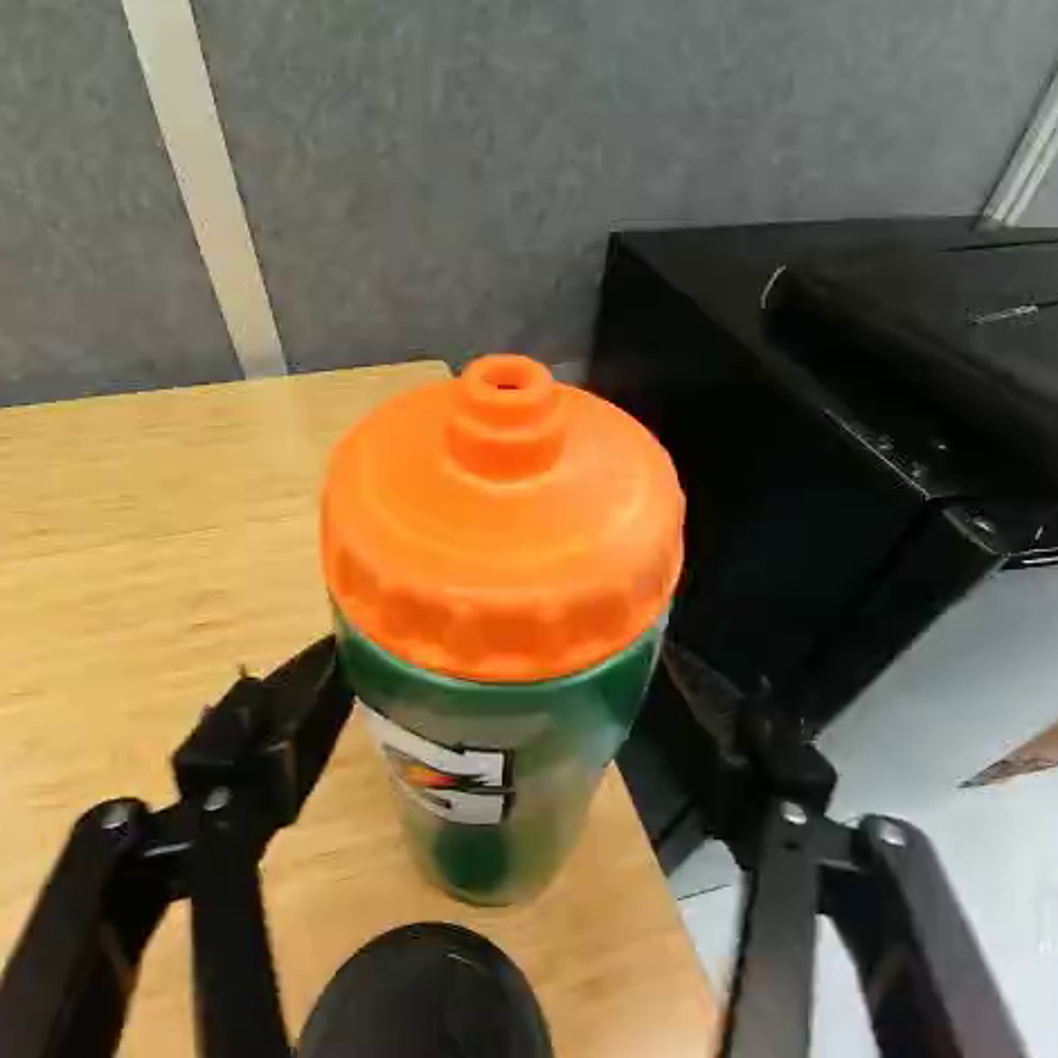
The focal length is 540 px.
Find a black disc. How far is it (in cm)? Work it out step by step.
Location: (431, 996)
Opposite edges: (323, 993), (532, 993)
Apparent size = 532 − 323 = 209 px
Real size ≈ 7.4 cm
Distance from the camera = focal length × real size / apparent size = 540 × 7.4 / 209 = 19.1 cm
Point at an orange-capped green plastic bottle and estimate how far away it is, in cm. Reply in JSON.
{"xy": [503, 514], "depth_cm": 7.9}
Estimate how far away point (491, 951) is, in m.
0.20
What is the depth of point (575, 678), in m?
0.08
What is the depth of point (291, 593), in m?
0.32
